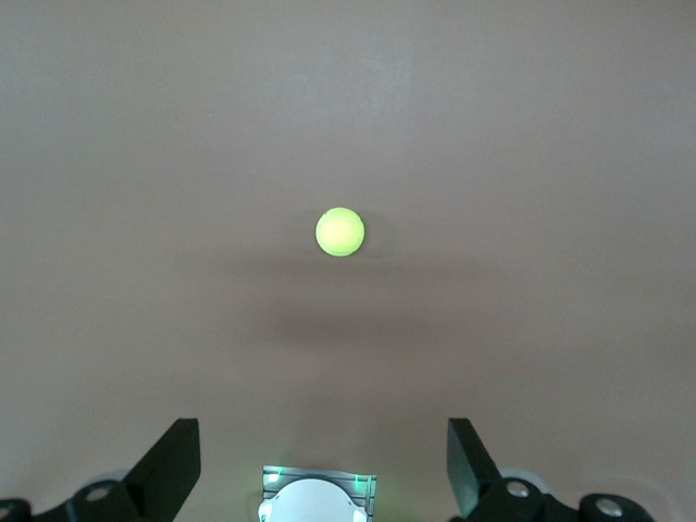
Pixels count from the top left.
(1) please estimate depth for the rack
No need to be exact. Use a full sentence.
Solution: I'd need a view that shows the rack, and this one doesn't.
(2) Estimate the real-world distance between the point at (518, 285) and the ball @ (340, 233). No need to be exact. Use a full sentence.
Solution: The straight-line distance between the point at (518, 285) and the ball @ (340, 233) is 0.27 m.
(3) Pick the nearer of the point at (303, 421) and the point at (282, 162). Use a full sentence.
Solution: Of the point at (303, 421) and the point at (282, 162), the shallower in depth is the point at (282, 162).
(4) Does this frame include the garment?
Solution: No
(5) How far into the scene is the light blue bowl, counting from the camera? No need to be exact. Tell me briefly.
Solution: This photo doesn't show any light blue bowl.
